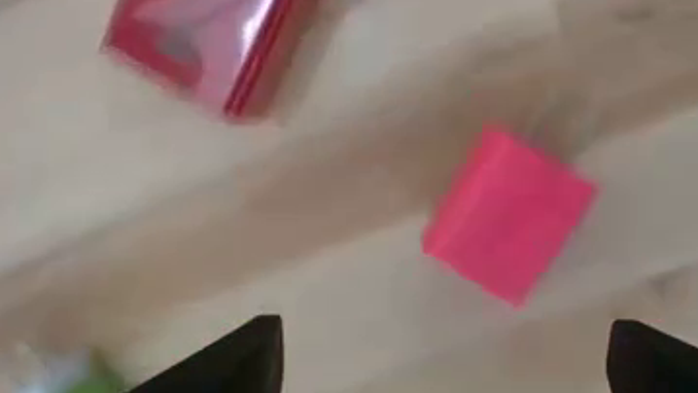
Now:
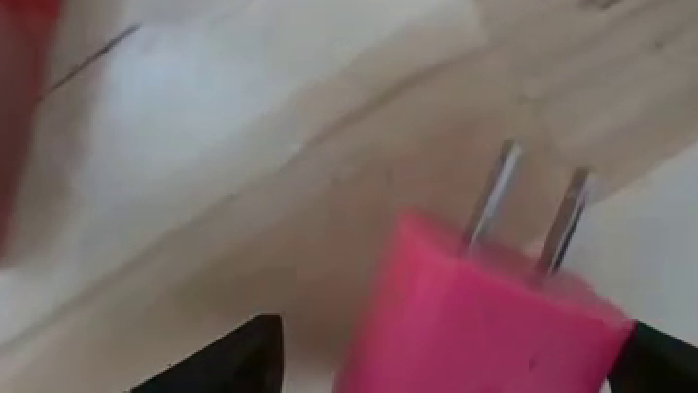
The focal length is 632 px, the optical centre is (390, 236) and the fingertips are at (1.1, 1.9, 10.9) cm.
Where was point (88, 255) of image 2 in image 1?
[309, 121]
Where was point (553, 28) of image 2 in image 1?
[600, 27]
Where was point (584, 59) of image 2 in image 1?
[617, 48]
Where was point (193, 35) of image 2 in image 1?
[393, 7]
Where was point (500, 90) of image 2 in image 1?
[560, 61]
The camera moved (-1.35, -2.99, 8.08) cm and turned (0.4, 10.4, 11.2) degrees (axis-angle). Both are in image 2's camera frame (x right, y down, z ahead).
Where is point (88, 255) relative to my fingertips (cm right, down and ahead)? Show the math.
Same point in image 1: (309, 121)
Lens distortion: small
Without the rotation = (309, 121) rotated by (-0.4, -10.4, -11.2) degrees = (167, 151)
Parallax in y = 151 − 255 = -104 px
Pixels from centre = 151 − 236 = -85 px
Depth = (focal length × move down − pixels from centre × move ahead) ÷ parallax = (632 × (-2.99) − (-85) × 8.08) ÷ (-104) = (-1889.68 − (-686.8)) ÷ (-104) = -1202.88 ÷ (-104) = 11.6 cm
Right of the camera = (x − centre x) × depth ÷ focal length = (88 − 390) × 11.6 ÷ 632 = -5.5 cm
Down from the camera = (y − centre y) × depth ÷ focal length = (255 − 236) × 11.6 ÷ 632 = 0.3 cm
Offset = (right, down, depth) − fingertips = (-5.5, 0.3, 11.6) − (1.1, 1.9, 10.9) = (-6.6, -1.6, 0.7) cm
Between the fingers? no
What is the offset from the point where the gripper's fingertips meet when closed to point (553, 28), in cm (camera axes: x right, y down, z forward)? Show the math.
Same point in image 1: (600, 27)
Lens distortion: small
Without the rotation = (600, 27) rotated by (-0.4, -10.4, -11.2) degrees = (437, 15)
Parallax in x = 437 − 553 = -116 px
Pixels from centre = 437 − 390 = 47 px
Depth = (focal length × move right − pixels from centre × move ahead) ÷ parallax = (632 × (-1.35) − 47 × 8.08) ÷ (-116) = (-853.2 − 379.76) ÷ (-116) = -1232.96 ÷ (-116) = 10.6 cm
Right of the camera = (x − centre x) × depth ÷ focal length = (553 − 390) × 10.6 ÷ 632 = 2.7 cm
Down from the camera = (y − centre y) × depth ÷ focal length = (28 − 236) × 10.6 ÷ 632 = -3.5 cm
Offset = (right, down, depth) − fingertips = (2.7, -3.5, 10.6) − (1.1, 1.9, 10.9) = (1.6, -5.4, -0.3) cm
Between the fingers? no
